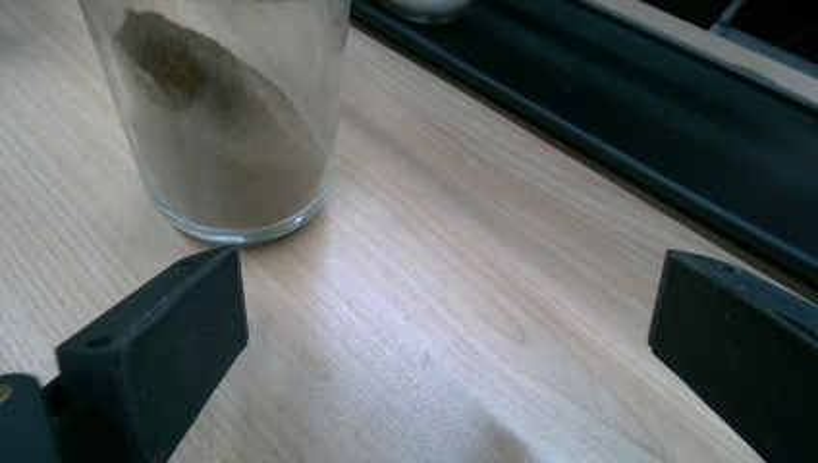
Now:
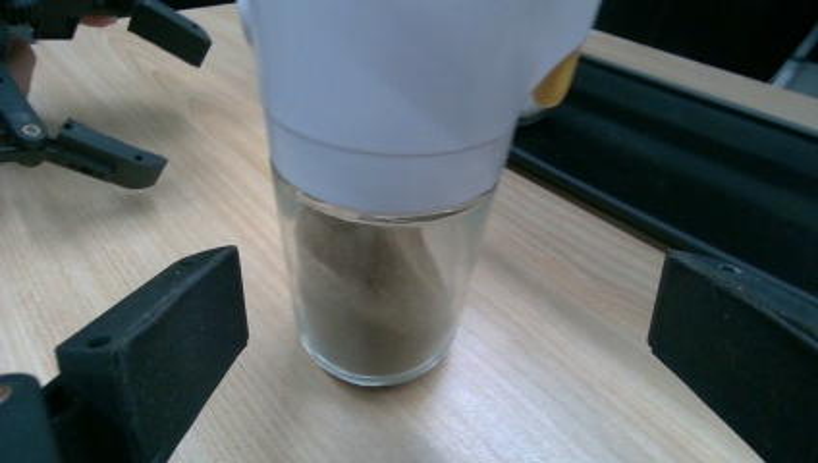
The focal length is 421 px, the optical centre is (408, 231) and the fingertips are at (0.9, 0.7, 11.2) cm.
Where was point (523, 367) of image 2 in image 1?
[400, 238]
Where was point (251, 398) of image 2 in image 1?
[87, 256]
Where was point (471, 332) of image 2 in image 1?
[350, 205]
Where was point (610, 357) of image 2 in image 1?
[491, 235]
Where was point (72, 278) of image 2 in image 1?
out of view
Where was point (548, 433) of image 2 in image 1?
[424, 303]
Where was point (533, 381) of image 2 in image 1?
[408, 250]
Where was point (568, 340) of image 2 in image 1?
[450, 217]
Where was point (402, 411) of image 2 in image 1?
[263, 273]
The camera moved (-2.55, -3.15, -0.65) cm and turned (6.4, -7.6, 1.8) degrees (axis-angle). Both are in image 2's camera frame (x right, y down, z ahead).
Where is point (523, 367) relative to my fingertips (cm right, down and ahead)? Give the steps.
Same point in image 1: (400, 238)
Lens distortion: small
With the camera's turn undone = (400, 238) rotated by (-6.4, 7.6, -1.8) degrees = (457, 285)
Parallax in y = 285 - 367 = -82 px
Pixels from centre = 285 - 231 = 54 px
Depth = (focal length * move down - pixels from centre * move ahead) / parallax = (421 * (-3.15) - 54 * (-0.65)) / (-82) = (-1326.15 - (-35.1)) / (-82) = -1291.05 / (-82) = 15.7 cm
Right of the camera = (x - centre x) * depth / focal length = (523 - 408) * 15.7 / 421 = 4.3 cm
Down from the camera = (y - centre y) * depth / focal length = (367 - 231) * 15.7 / 421 = 5.1 cm
From the fingertips = (right, down, depth) - fingertips = (4.3, 5.1, 15.7) - (0.9, 0.7, 11.2) = (3.4, 4.4, 4.5) cm
If I closed now, would that point be between the fingertips? no
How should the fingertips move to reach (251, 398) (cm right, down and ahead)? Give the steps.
Same point in image 1: (87, 256)
Lens distortion: small
With the camera's turn undone = (87, 256) rotated by (-6.4, 7.6, -1.8) degrees = (166, 308)
Parallax in y = 308 - 398 = -90 px
Pixels from centre = 308 - 231 = 77 px
Depth = (focal length * move down - pixels from centre * move ahead) / parallax = (421 * (-3.15) - 77 * (-0.65)) / (-90) = (-1326.15 - (-50.05)) / (-90) = -1276.1 / (-90) = 14.2 cm
Right of the camera = (x - centre x) * depth / focal length = (251 - 408) * 14.2 / 421 = -5.3 cm
Down from the camera = (y - centre y) * depth / focal length = (398 - 231) * 14.2 / 421 = 5.6 cm
From the fingertips = (right, down, depth) - fingertips = (-5.3, 5.6, 14.2) - (0.9, 0.7, 11.2) = (-6.2, 4.9, 3.0) cm
If I closed now, would that point be between the fingertips? no
